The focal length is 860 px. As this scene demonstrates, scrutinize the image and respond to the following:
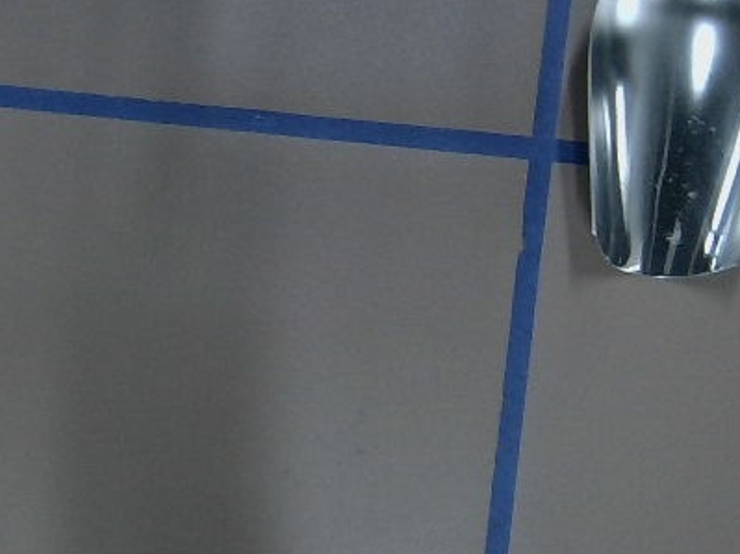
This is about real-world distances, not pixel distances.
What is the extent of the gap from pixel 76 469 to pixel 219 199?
0.134 metres

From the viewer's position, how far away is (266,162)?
0.373m

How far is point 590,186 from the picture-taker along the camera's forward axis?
36.5cm

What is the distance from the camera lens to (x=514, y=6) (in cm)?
37.9

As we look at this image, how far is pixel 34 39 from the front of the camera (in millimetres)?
368

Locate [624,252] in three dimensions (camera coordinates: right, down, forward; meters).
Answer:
(0.104, -0.010, 0.365)

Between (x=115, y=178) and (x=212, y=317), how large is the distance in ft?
0.245

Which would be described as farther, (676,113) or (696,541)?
(696,541)

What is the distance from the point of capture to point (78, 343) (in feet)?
1.204

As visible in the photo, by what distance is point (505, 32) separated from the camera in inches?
14.91

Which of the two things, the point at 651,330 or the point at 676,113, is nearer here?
the point at 676,113

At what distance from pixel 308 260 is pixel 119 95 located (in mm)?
111

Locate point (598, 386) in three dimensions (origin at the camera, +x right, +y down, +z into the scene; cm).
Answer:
(9.7, 4.7, 37.9)

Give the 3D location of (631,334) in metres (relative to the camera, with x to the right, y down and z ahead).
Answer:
(0.112, 0.025, 0.380)

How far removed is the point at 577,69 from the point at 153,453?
249 millimetres

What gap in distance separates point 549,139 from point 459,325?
8.9cm

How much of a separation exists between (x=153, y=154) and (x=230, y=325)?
0.083m

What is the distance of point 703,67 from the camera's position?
35.2 cm

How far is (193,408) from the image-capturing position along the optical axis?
370 millimetres

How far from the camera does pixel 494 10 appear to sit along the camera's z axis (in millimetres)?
379
